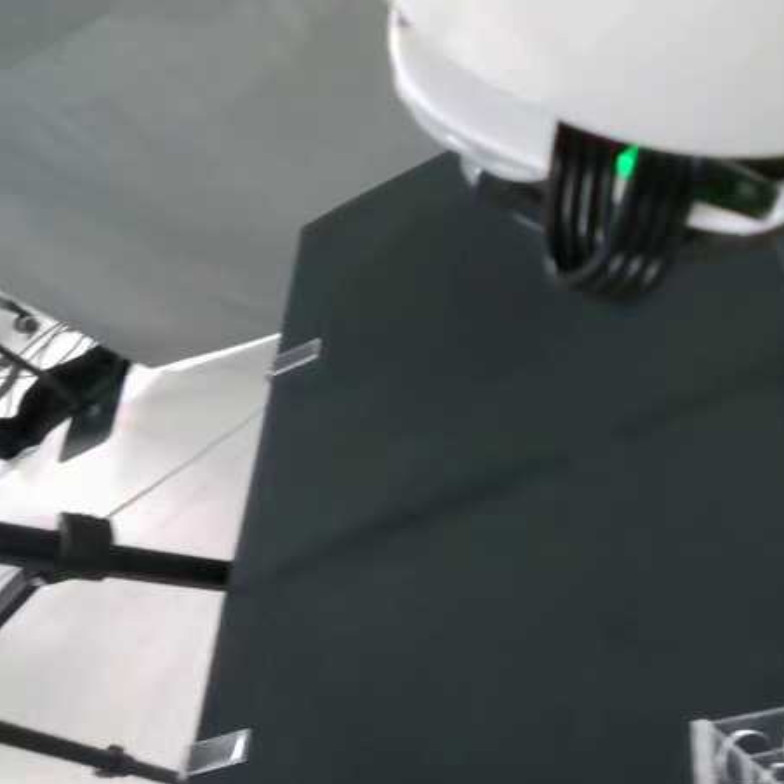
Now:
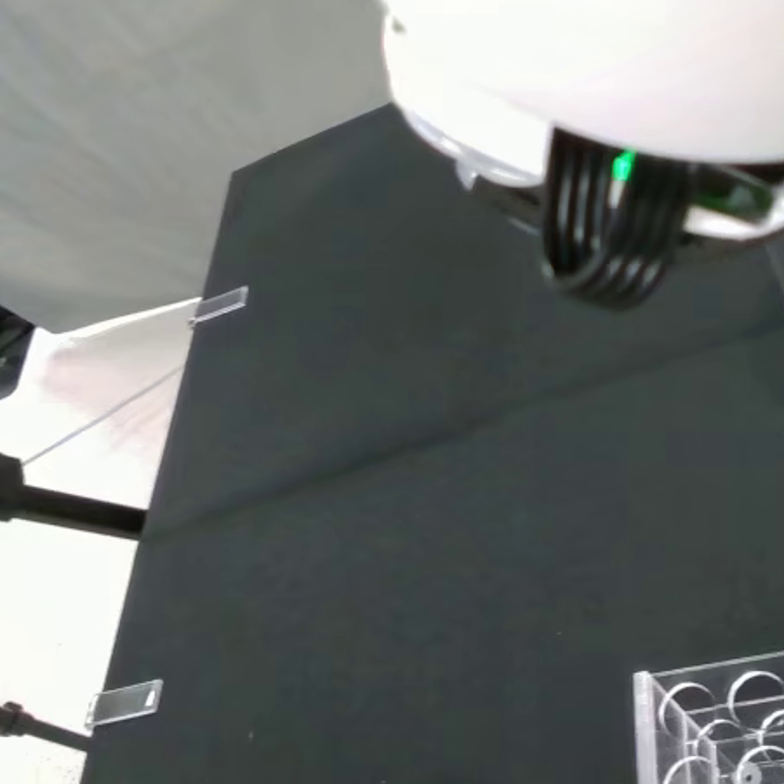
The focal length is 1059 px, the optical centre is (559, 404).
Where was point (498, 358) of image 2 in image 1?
[555, 404]
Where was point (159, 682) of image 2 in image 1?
[247, 731]
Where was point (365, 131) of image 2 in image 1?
[423, 184]
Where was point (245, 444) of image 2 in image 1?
[320, 495]
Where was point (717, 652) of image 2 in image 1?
[779, 692]
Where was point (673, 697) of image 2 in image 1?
[733, 743]
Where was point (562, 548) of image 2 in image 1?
[624, 591]
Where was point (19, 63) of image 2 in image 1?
[99, 129]
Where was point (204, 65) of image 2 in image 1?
[272, 120]
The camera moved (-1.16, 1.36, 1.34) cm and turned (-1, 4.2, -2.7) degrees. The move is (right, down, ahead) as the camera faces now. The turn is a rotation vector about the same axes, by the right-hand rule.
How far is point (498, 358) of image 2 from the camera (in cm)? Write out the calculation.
Match in image 1: (555, 404)
Lens distortion: small
Corrected for the turn = (555, 404) rotated by (1, -4.2, 2.7) degrees = (478, 383)
Disparity in y = 383 - 358 = 25 px
Pixels from centre = 383 - 404 = -21 px
Depth = (focal length · move down - pixels from centre · move ahead) / disparity = (1059 · 1.36 - (-21) · 1.34) / 25 = (1440.24 - (-28.14)) / 25 = 1468.38 / 25 = 58.7 cm
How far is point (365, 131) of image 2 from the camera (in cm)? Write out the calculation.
Match in image 1: (423, 184)
Lens distortion: small
Corrected for the turn = (423, 184) rotated by (1, -4.2, 2.7) degrees = (354, 154)
Disparity in y = 154 - 131 = 23 px
Pixels from centre = 154 - 404 = -250 px
Depth = (focal length · move down - pixels from centre · move ahead) / disparity = (1059 · 1.36 - (-250) · 1.34) / 23 = (1440.24 - (-335)) / 23 = 1775.24 / 23 = 77.2 cm
